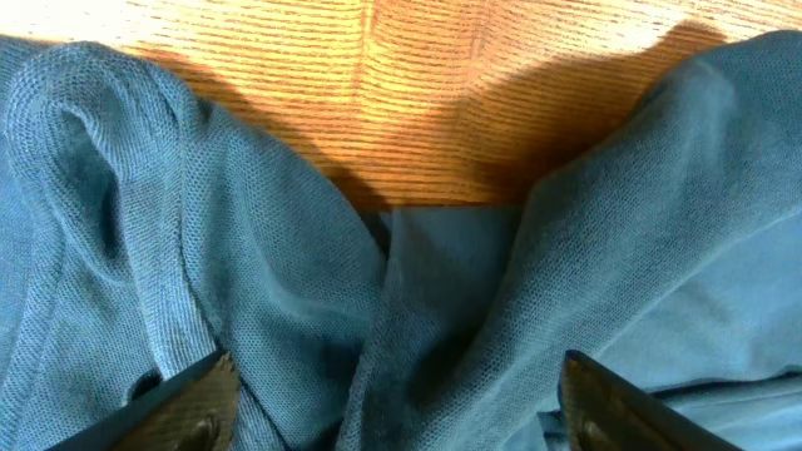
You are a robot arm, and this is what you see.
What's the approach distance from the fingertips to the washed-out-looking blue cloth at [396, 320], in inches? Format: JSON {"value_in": 1.3}
